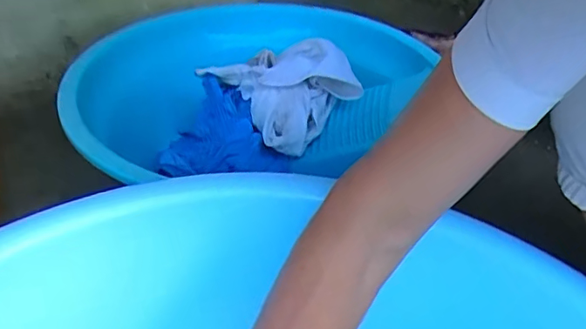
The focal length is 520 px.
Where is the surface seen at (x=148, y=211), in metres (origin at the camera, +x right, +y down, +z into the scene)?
(-0.112, 0.036, 0.404)

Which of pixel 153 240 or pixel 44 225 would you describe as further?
pixel 153 240

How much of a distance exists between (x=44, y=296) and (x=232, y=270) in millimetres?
154

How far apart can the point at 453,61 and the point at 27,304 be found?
0.353 metres

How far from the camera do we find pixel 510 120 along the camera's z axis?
26.8 cm

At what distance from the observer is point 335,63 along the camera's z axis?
651 millimetres

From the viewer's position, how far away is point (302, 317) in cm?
32.1

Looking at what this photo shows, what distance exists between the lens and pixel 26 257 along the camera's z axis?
1.236ft

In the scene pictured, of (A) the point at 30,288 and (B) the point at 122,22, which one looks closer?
(A) the point at 30,288

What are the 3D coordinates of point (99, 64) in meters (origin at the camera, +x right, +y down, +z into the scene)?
(-0.260, -0.134, 0.701)

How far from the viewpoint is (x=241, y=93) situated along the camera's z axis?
70.1cm

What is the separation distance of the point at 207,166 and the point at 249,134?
69 millimetres

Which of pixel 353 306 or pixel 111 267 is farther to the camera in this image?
pixel 111 267

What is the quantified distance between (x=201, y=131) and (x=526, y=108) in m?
0.501

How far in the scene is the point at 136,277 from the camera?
0.438 meters

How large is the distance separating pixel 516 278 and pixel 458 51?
7.09 inches

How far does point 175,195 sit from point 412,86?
0.428m

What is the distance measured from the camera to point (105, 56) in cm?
70.2

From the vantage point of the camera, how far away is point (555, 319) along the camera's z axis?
0.358 meters

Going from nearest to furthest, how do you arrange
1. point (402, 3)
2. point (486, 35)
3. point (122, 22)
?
1. point (486, 35)
2. point (122, 22)
3. point (402, 3)

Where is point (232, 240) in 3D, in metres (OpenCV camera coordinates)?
(-0.053, 0.067, 0.456)

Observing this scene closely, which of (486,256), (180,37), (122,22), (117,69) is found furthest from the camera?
(122,22)

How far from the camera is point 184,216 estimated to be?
422 millimetres
